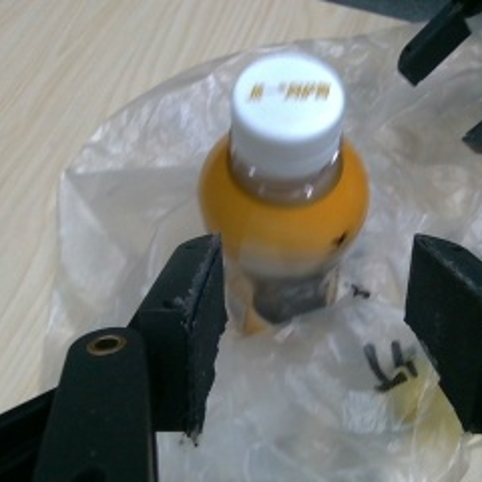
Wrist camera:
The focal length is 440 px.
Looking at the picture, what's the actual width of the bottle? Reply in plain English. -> To fit around the bottle, the fingers should spread 5.4 cm.
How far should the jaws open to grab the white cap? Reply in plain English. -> To fit around the white cap, the fingers should spread 2.8 cm.
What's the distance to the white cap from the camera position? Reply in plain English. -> From the viewpoint of this photo, the white cap is 11.2 cm away.
